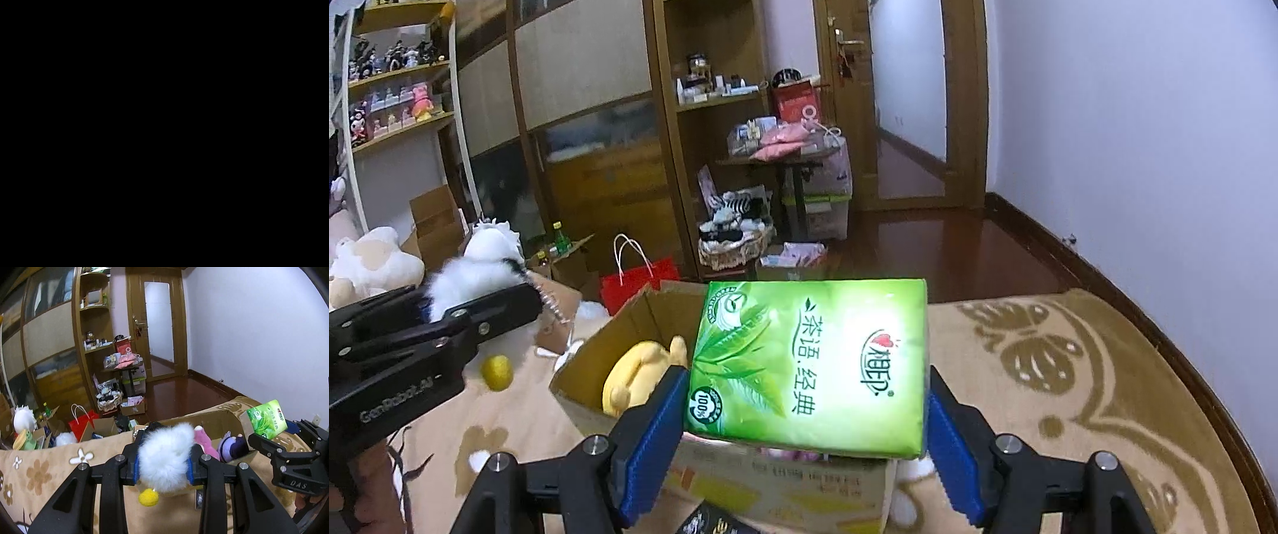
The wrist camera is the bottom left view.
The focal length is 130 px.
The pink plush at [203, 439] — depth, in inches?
10.1in
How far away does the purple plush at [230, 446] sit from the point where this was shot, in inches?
9.5in
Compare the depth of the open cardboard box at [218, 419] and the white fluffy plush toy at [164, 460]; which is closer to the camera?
the white fluffy plush toy
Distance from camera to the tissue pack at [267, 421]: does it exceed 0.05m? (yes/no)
yes
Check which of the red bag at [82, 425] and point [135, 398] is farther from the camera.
point [135, 398]
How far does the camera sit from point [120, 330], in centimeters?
146.7cm
